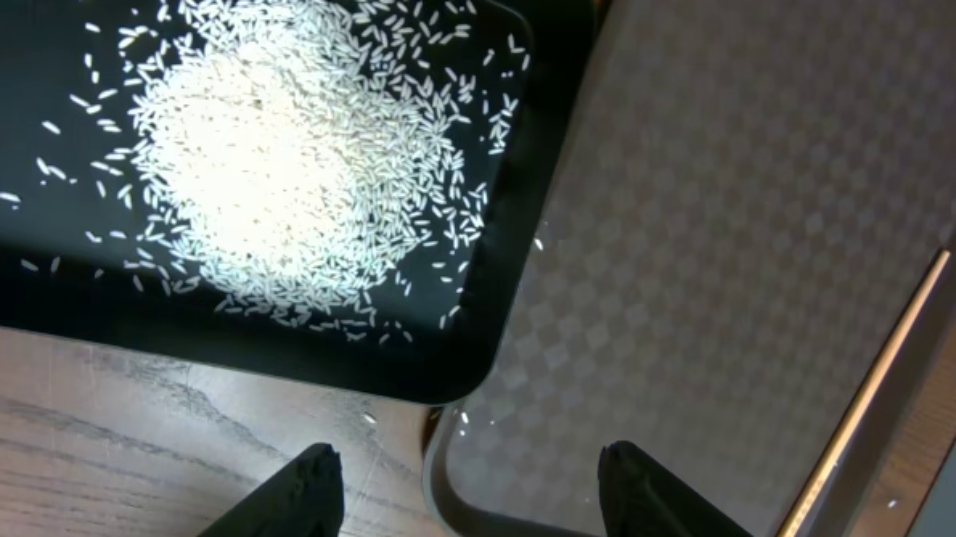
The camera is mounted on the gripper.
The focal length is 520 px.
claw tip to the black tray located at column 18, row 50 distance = 22.4 centimeters
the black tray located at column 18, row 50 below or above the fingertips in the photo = above
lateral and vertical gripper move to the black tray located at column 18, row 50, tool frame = 16.4 centimeters left, then 6.6 centimeters up
